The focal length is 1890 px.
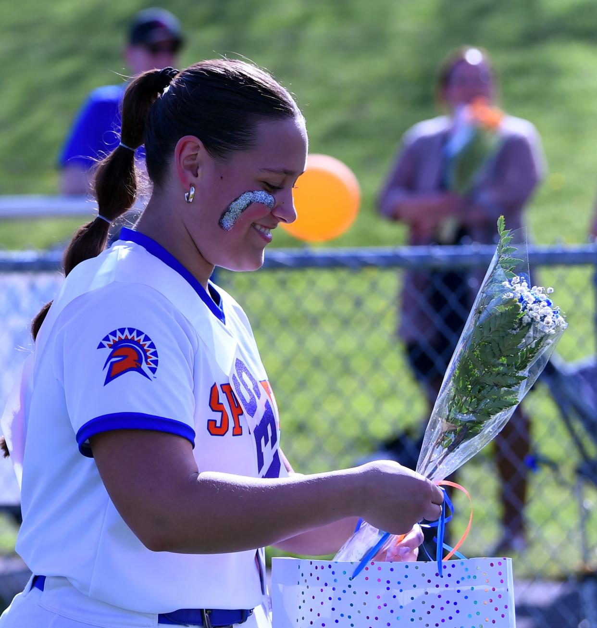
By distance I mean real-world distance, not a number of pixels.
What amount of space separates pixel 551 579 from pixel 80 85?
19.8 metres

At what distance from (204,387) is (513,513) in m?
5.56

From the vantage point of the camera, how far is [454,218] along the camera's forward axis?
930 cm

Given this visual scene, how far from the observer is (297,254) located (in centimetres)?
693

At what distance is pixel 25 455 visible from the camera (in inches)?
133

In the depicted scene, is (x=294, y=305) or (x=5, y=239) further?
(x=5, y=239)

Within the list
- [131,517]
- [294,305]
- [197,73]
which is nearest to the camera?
[131,517]

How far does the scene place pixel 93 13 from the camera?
104ft

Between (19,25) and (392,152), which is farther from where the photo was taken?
(19,25)

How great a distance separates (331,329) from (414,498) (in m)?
12.7

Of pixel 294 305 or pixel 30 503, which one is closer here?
pixel 30 503

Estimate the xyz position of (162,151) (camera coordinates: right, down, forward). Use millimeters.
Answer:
(-256, -306, 3555)

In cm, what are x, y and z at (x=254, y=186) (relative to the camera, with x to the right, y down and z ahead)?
(-8, -23, 343)

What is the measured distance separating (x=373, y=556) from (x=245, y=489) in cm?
50

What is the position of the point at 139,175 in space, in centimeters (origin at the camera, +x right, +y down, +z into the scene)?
(-34, -30, 405)

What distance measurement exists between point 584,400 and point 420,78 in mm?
18614

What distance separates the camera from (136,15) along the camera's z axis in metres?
30.8

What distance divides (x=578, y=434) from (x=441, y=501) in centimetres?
451

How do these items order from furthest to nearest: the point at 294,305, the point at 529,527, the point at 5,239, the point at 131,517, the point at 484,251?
the point at 5,239 > the point at 294,305 > the point at 529,527 > the point at 484,251 > the point at 131,517

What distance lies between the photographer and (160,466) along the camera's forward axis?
9.52 ft

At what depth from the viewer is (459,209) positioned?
30.4ft

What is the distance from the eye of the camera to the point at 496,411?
346 centimetres

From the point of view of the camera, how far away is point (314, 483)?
303 centimetres
